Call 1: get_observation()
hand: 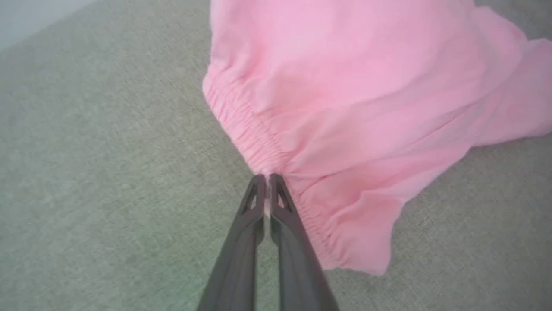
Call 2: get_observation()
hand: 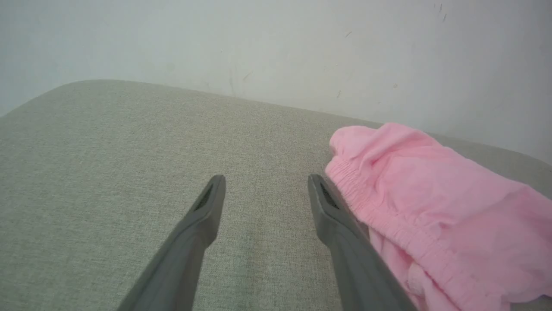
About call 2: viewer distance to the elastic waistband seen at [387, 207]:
16.5 centimeters
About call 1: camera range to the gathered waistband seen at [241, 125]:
12.2 centimeters
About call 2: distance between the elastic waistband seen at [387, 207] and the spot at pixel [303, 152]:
12.2 centimeters
